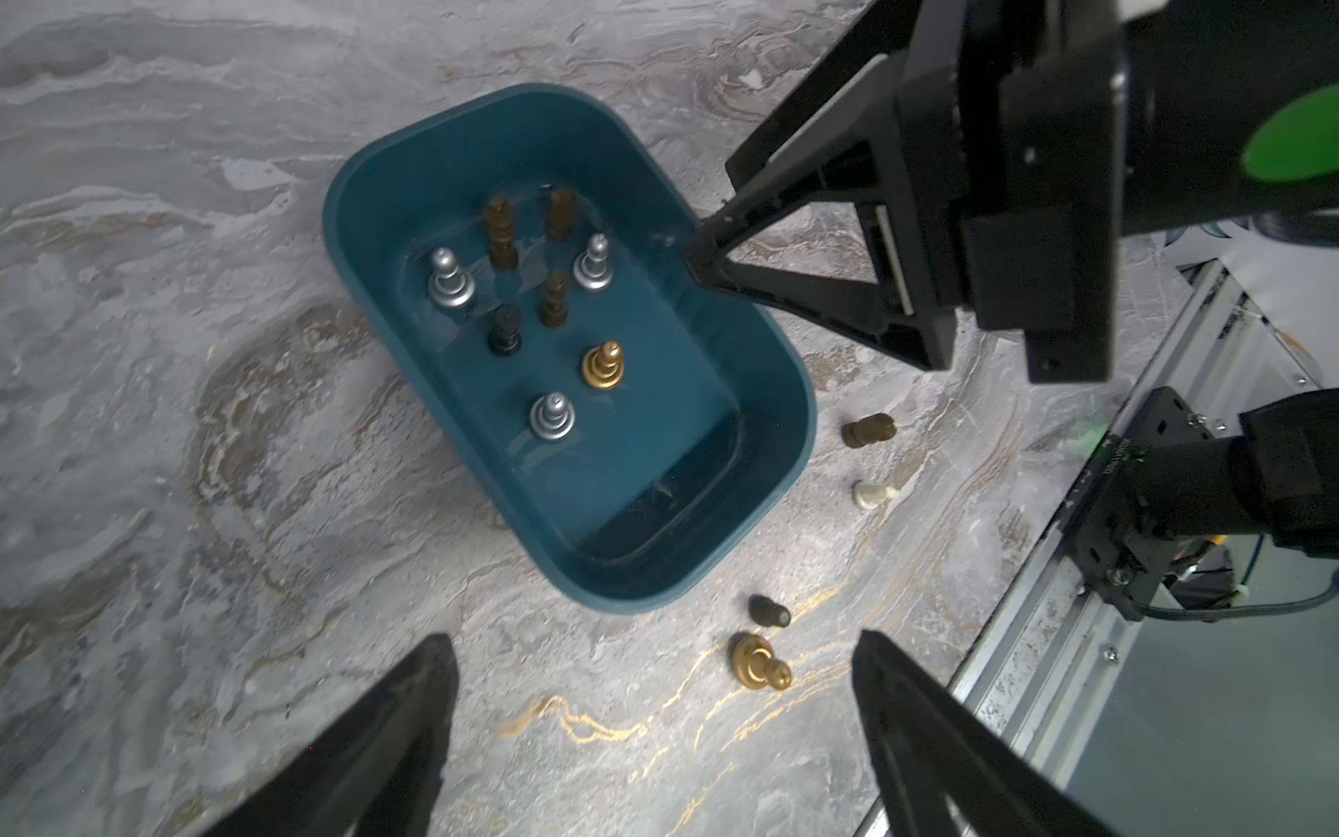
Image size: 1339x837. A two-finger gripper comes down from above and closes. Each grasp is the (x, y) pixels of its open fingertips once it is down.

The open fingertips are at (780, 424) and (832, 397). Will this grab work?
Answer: No

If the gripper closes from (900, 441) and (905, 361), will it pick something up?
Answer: No

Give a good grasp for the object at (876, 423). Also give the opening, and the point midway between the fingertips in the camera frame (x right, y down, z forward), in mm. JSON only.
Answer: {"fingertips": [[840, 393], [877, 476]], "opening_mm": 55, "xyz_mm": [132, 23, 311]}

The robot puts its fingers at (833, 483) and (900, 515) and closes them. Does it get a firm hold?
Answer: Yes

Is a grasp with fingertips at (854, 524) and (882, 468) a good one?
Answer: Yes

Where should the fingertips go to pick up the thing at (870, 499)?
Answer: [[856, 515], [879, 476]]

